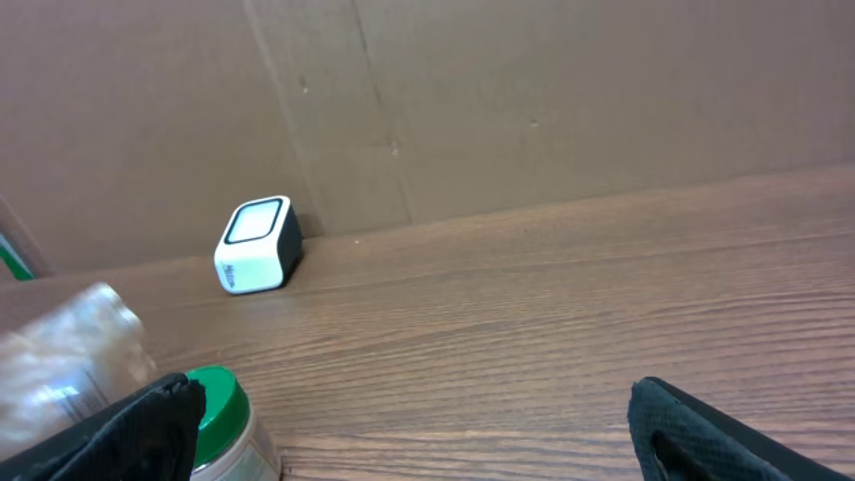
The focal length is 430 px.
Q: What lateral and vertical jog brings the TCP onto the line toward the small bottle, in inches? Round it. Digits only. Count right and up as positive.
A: -4, -6
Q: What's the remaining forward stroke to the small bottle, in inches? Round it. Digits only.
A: 4
